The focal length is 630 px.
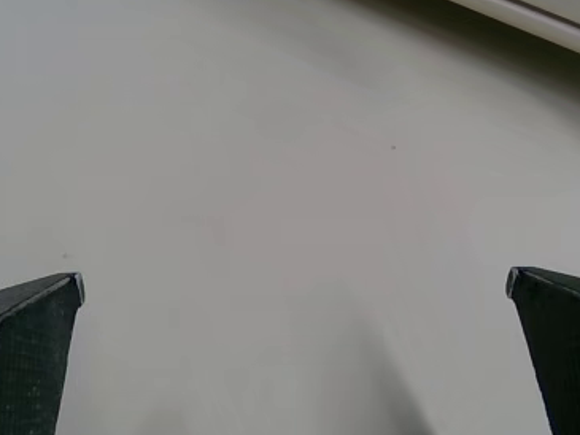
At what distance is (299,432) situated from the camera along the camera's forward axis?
0.398 ft

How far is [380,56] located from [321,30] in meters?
0.032

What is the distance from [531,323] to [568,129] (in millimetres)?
173

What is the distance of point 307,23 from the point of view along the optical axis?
303 millimetres

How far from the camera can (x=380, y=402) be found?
0.423 ft

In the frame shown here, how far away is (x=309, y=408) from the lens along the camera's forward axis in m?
0.126

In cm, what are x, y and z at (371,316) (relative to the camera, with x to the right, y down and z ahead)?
(1.9, 2.4, 15.0)

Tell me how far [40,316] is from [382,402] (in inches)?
2.92

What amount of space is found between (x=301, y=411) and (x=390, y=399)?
0.76 inches

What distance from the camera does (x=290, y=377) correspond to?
0.132 m

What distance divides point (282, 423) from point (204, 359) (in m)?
0.022

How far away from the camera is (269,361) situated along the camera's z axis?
0.135m

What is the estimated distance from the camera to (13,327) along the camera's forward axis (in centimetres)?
7.6

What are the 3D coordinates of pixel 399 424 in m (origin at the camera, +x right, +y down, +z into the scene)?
(0.022, 0.042, 0.125)

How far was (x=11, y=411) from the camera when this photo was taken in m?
0.073

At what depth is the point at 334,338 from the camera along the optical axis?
142mm

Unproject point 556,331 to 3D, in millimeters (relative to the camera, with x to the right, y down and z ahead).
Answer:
(38, 16, 90)
